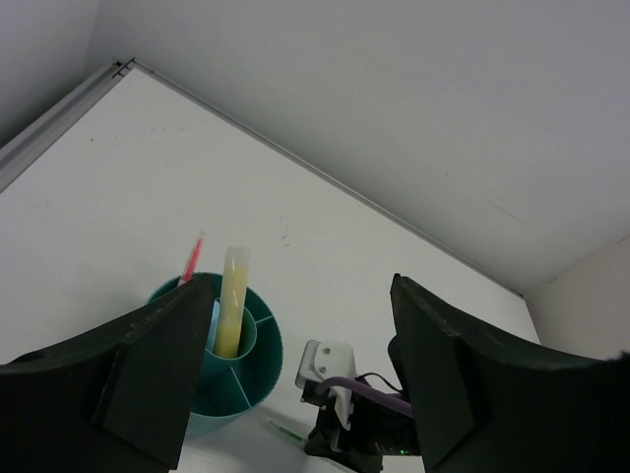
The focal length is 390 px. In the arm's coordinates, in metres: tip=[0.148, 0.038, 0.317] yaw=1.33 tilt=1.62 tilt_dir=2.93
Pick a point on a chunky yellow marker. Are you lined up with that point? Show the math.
Chunky yellow marker: pixel (233, 302)
Going straight down, the gripper lands at: (107, 465)
Error right in the picture ≈ 0.043 m
Error up in the picture ≈ 0.115 m
Picture right, in the arm's axes = (cos(yaw), sin(yaw)) = (cos(1.33), sin(1.33)) = (0.238, 0.971)
Picture up, in the arm's axes = (-sin(yaw), cos(yaw)) = (-0.971, 0.238)
Move = error right × picture right + error up × picture up = 0.043 × (0.238, 0.971) + 0.115 × (-0.971, 0.238) = (-0.101, 0.069) m
Target = tip + move = (0.148, 0.038) + (-0.101, 0.069) = (0.047, 0.107) m
Length of the move = √((-0.101)² + 0.069²) = 0.122 m
Lined up (within 0.02 m)? 0.122 ≥ 0.02, so no
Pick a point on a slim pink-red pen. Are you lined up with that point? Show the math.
Slim pink-red pen: pixel (194, 258)
Going straight down, the gripper lands at: (107, 465)
Error right in the picture ≈ 0.002 m
Error up in the picture ≈ 0.163 m
Picture right, in the arm's axes = (cos(yaw), sin(yaw)) = (cos(1.33), sin(1.33)) = (0.238, 0.971)
Picture up, in the arm's axes = (-sin(yaw), cos(yaw)) = (-0.971, 0.238)
Move = error right × picture right + error up × picture up = 0.002 × (0.238, 0.971) + 0.163 × (-0.971, 0.238) = (-0.158, 0.041) m
Target = tip + move = (0.148, 0.038) + (-0.158, 0.041) = (-0.010, 0.079) m
Length of the move = √((-0.158)² + 0.041²) = 0.163 m
Lined up (within 0.02 m)? 0.163 ≥ 0.02, so no
